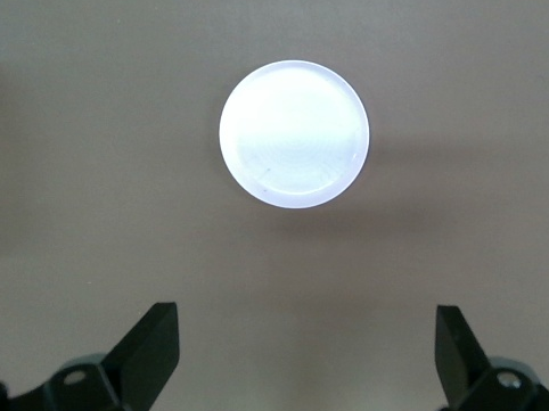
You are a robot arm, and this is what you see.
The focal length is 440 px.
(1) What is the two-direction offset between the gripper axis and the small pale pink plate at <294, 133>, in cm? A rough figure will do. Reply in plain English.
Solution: Slide 4 cm to the left and 4 cm up.
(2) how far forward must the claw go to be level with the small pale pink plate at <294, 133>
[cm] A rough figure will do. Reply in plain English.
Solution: Around 40 cm to go.
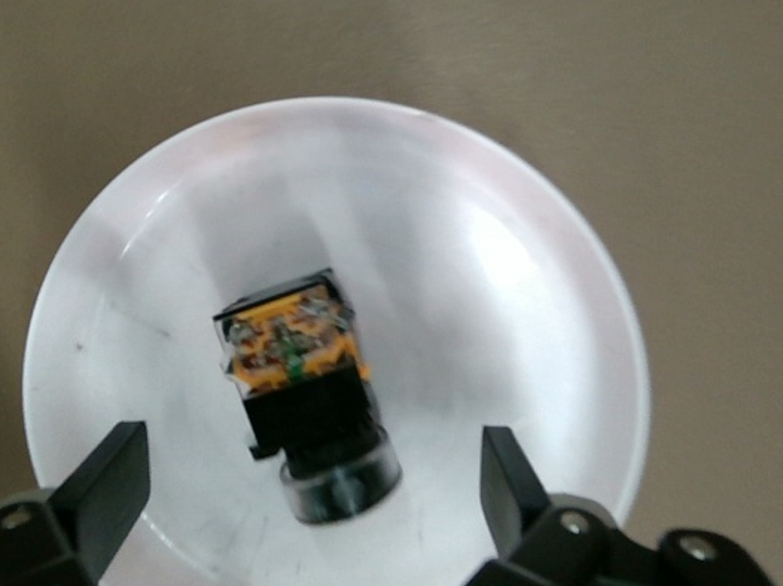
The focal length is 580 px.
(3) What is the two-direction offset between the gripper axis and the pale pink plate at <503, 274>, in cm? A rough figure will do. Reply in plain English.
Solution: Slide 5 cm to the right and 5 cm up.
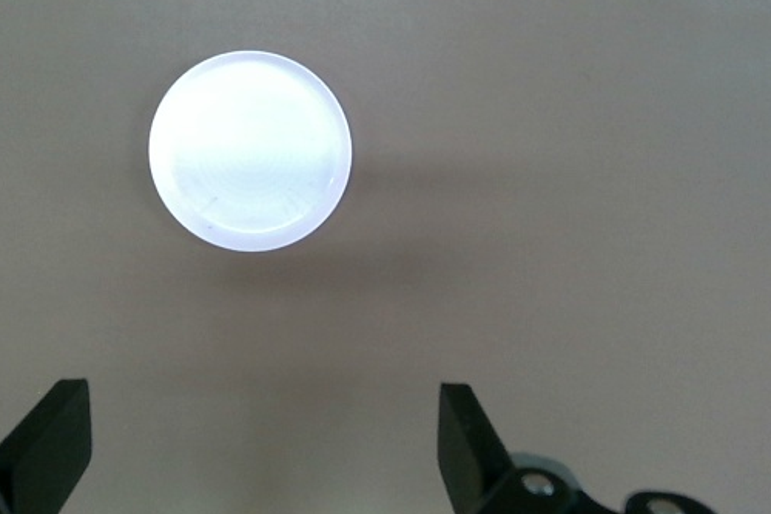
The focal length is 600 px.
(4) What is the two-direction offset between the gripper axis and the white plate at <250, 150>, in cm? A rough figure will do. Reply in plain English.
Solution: Slide 4 cm to the left and 4 cm up.
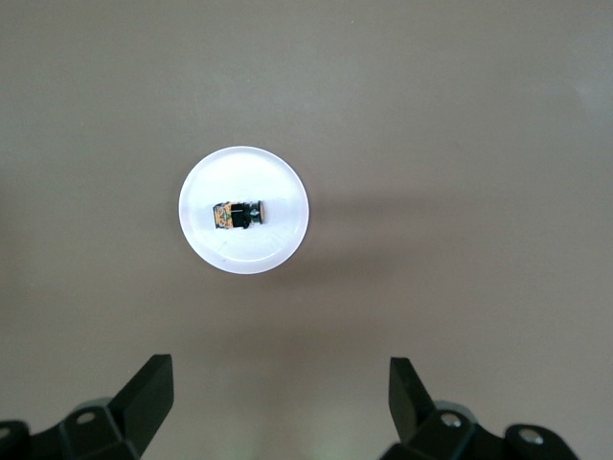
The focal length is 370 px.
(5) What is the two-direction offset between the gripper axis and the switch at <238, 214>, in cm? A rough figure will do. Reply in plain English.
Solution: Slide 8 cm to the left and 4 cm up.
